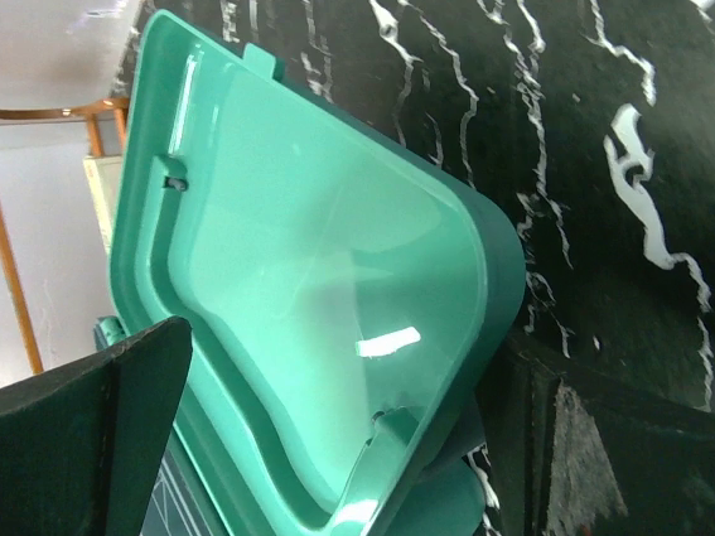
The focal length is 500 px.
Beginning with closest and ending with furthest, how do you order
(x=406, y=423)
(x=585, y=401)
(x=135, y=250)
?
1. (x=585, y=401)
2. (x=406, y=423)
3. (x=135, y=250)

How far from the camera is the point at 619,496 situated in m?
0.068

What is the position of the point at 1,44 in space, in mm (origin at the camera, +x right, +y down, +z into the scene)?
(-393, -247, 542)

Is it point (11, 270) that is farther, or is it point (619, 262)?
point (11, 270)

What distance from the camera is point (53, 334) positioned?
0.768 m

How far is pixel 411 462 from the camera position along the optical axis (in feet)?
0.398

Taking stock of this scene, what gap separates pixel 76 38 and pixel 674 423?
670mm

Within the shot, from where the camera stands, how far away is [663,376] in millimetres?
165

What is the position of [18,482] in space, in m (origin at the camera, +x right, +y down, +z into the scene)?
(-0.048, 0.030, 0.069)

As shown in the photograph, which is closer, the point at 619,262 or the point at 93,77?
the point at 619,262

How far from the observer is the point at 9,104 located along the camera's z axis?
62.4 cm

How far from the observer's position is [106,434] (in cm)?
9.5

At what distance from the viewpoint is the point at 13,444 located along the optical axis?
6.8cm

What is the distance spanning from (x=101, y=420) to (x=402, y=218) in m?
0.093

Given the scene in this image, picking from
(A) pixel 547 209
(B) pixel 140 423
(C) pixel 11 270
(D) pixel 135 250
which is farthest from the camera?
(C) pixel 11 270

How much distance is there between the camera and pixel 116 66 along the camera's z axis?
589mm

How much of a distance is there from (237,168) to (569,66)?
13.2 cm

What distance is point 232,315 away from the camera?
22.5 centimetres

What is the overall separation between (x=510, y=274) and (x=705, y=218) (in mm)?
83

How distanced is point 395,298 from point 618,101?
0.095 meters

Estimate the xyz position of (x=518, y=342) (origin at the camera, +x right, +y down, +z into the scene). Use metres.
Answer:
(0.038, 0.018, 0.117)

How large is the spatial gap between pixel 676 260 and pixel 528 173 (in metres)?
0.059

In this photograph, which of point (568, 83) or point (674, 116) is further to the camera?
point (568, 83)
